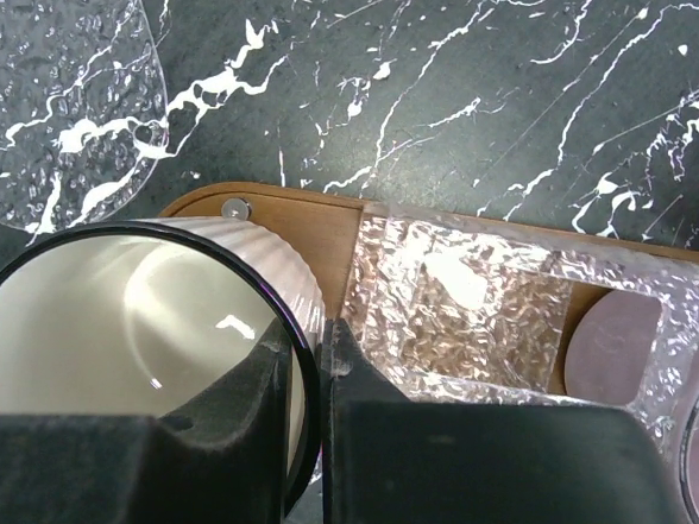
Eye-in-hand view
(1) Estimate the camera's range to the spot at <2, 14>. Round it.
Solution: 0.23 m.
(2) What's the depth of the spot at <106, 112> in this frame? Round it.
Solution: 0.24 m.
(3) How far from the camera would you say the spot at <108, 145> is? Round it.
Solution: 0.24 m.
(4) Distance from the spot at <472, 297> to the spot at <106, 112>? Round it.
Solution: 0.19 m.
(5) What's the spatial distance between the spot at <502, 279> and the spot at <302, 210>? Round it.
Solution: 0.10 m.
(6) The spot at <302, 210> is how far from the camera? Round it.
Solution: 0.22 m.
